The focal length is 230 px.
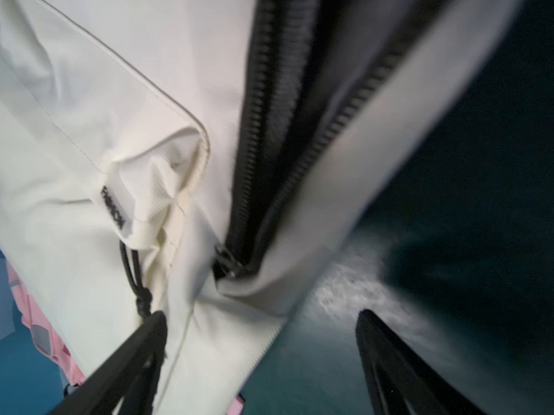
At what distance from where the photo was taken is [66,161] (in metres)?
0.151

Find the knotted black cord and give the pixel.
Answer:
(137, 284)

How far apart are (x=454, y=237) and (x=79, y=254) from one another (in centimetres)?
24.5

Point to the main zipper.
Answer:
(284,144)

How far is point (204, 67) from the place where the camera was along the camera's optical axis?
88mm

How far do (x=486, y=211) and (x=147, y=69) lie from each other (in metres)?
0.150

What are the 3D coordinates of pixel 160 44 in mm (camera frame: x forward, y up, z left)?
(95, 67, 51)

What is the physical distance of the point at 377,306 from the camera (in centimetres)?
11.6

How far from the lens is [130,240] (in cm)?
13.1

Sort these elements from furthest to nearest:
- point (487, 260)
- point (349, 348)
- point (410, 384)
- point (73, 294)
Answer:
1. point (73, 294)
2. point (349, 348)
3. point (487, 260)
4. point (410, 384)

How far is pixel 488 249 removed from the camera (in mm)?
93

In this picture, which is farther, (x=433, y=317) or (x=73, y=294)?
(x=73, y=294)

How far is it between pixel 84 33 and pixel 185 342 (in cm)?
17.7

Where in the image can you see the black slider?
[225, 262]

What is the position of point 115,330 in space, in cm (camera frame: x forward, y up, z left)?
(17.8, -9.2, 13.0)

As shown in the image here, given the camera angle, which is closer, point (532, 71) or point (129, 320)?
point (532, 71)

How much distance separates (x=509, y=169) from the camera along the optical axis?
0.087 meters

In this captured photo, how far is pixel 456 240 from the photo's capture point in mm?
97

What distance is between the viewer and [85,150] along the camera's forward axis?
0.454 feet

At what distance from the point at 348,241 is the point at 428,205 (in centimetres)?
3.5
